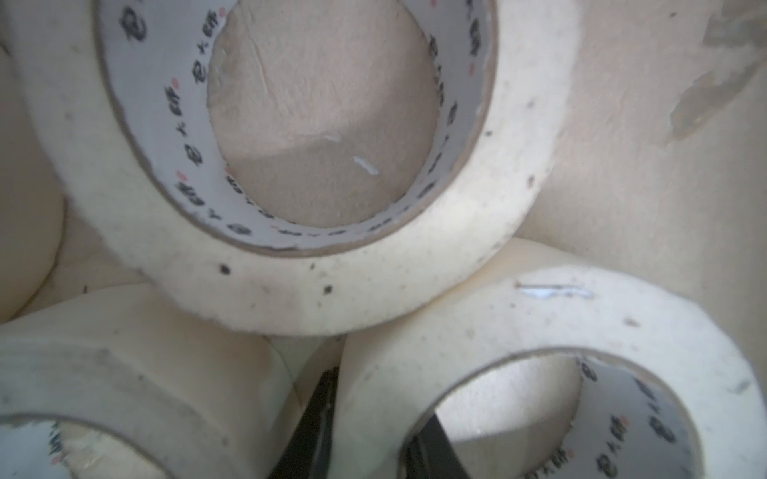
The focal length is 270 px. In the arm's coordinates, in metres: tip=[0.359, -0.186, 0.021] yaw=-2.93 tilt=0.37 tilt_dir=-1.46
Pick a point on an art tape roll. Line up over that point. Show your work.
Art tape roll: pixel (669, 416)
Spot straight below the gripper: (372, 384)
Gap right in the image ≈ 0.074 m
Gap up in the image ≈ 0.009 m (measured in the arm's xy plane; from this camera angle, the point appears below the landing spot)
Image right, in the arm's axes = (cos(yaw), sin(yaw)) = (cos(-2.93), sin(-2.93)) = (-0.978, -0.210)
Image up, in the arm's axes = (-sin(yaw), cos(yaw)) = (0.210, -0.978)
Move = gap right * image right + gap up * image up = 0.074 * (-0.978, -0.210) + 0.009 * (0.210, -0.978) = (-0.070, -0.024) m
Target = tip + move = (0.359, -0.186) + (-0.070, -0.024) = (0.289, -0.210) m
Length of the move = sqrt((-0.070)^2 + (-0.024)^2) = 0.074 m
Lined up to begin with (within 0.02 m)? 0.074 >= 0.02, so no
